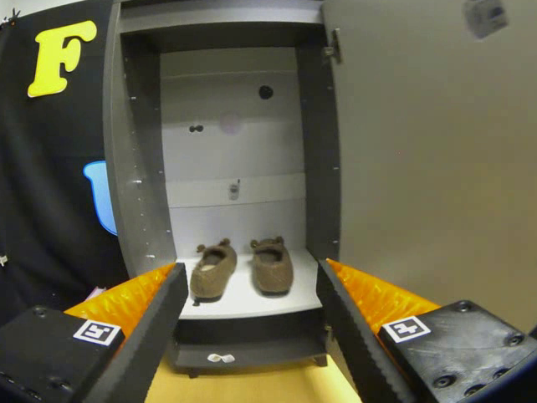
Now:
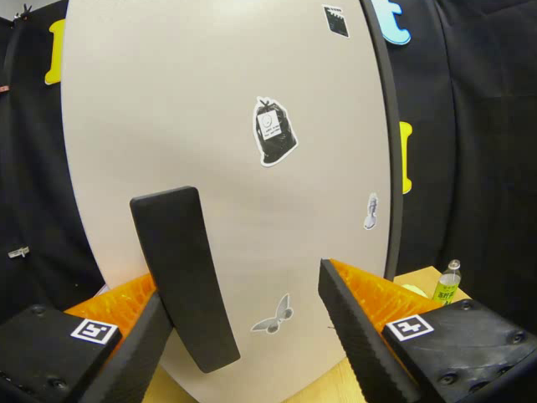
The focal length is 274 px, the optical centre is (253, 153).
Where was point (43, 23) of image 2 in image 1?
[30, 32]
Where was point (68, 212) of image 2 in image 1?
[45, 225]
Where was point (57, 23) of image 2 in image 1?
[45, 33]
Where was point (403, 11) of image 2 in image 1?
hidden
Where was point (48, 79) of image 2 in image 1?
[31, 91]
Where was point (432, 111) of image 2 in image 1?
hidden
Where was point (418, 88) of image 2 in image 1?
hidden
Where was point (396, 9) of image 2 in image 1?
hidden
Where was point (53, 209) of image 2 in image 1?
[31, 220]
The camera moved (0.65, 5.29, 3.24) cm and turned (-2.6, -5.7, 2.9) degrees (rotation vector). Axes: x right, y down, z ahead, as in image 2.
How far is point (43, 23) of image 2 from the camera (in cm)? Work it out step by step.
Same point in image 1: (30, 32)
Lens distortion: too large to triangulate
Estimated depth ≈ 75.8 cm
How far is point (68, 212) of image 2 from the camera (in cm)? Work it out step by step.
Same point in image 1: (45, 225)
Lens distortion: too large to triangulate
Estimated depth ≈ 79.3 cm
